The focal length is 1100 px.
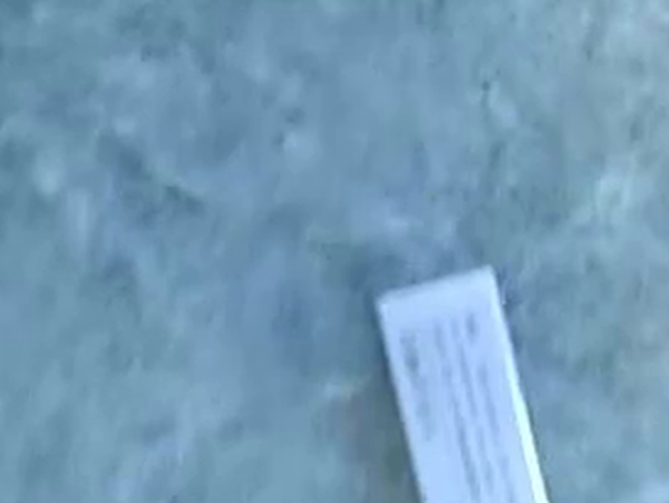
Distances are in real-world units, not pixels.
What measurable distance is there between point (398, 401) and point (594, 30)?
0.06 m

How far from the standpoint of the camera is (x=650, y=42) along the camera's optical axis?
0.15 metres

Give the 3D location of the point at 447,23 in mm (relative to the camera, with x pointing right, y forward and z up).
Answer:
(16, 158, 32)

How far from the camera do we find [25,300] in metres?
0.16

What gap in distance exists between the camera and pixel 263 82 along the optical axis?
0.527ft

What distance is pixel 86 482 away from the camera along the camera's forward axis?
0.16 metres

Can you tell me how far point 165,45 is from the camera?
0.16 meters

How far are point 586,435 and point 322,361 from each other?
0.128 ft

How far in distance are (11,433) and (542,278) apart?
79 millimetres

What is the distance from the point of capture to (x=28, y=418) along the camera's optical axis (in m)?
0.16

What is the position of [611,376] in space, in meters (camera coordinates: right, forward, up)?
(0.039, 0.152, -0.017)

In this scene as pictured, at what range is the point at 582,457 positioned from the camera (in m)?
0.15

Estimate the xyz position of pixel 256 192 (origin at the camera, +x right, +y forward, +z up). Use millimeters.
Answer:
(-11, 160, 8)

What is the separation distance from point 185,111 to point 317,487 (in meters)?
0.06

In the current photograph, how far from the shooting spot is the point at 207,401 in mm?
159

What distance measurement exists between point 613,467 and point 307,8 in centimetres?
7.7

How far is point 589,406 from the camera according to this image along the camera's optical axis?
15.2 centimetres

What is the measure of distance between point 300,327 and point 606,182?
0.157 ft
